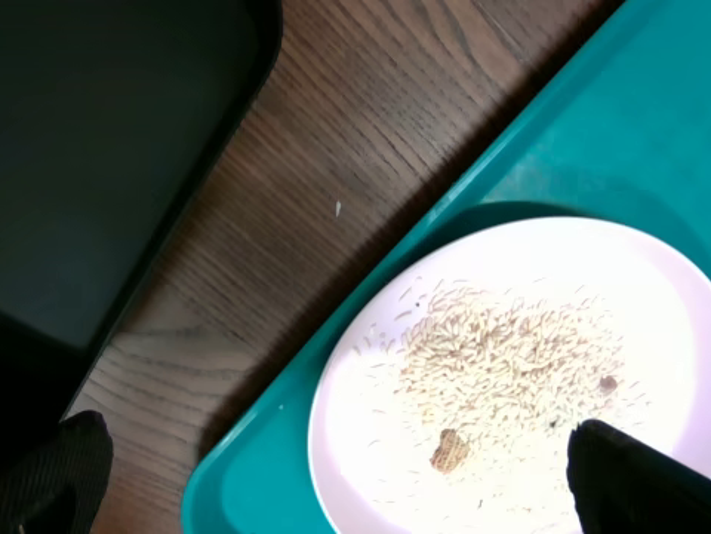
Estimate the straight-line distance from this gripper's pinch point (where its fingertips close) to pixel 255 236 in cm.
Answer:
11.2

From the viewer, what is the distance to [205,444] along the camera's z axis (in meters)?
0.216

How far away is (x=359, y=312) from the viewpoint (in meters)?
0.189

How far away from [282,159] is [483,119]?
79 mm

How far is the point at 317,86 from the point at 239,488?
178mm

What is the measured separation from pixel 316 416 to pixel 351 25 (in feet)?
0.489

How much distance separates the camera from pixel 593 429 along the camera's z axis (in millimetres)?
89

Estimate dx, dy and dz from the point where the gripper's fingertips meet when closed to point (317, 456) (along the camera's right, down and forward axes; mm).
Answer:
(-12, 45, 106)

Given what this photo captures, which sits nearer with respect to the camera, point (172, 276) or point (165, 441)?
point (172, 276)

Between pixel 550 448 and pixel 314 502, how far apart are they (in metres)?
0.112

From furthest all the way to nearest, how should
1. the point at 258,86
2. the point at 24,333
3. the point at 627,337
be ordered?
the point at 627,337 > the point at 24,333 > the point at 258,86

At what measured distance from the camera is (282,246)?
0.633ft

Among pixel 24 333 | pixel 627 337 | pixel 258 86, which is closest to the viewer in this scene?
pixel 258 86

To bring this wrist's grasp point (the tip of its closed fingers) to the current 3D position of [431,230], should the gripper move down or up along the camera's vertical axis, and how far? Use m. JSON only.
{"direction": "up", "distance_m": 0.048}

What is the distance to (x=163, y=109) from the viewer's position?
0.570 ft

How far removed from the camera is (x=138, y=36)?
0.545 feet

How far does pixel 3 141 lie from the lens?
171 mm

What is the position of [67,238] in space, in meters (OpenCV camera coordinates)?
(-0.112, -0.011, 0.183)

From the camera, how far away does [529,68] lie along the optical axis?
0.183 metres

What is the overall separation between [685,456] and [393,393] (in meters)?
0.141

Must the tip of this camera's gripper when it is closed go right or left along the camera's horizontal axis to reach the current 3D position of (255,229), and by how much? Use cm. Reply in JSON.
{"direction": "left", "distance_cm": 3.6}

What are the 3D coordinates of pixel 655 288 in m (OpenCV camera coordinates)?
(0.126, 0.009, 0.204)

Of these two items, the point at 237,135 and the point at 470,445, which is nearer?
the point at 237,135

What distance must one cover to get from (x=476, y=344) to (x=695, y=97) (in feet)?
0.424

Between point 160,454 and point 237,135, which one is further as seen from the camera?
point 160,454

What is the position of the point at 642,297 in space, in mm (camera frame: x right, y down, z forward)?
(122, 13, 207)

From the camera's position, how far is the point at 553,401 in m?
0.215
